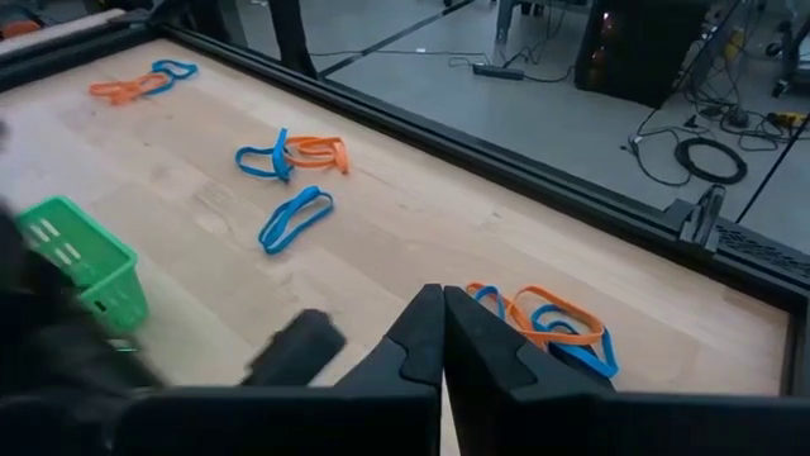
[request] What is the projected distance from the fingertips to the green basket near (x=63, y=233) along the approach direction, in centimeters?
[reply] 19 cm
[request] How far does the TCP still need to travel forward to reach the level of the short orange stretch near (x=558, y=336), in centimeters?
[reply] 12 cm
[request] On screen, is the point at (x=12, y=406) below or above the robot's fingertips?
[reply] below
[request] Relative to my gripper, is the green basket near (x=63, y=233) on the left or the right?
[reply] left
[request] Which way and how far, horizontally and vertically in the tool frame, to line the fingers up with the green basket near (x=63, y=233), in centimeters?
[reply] left by 27 cm, down by 5 cm
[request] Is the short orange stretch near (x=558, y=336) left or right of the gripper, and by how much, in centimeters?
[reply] right by 8 cm
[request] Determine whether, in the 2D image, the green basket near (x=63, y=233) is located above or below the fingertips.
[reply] above
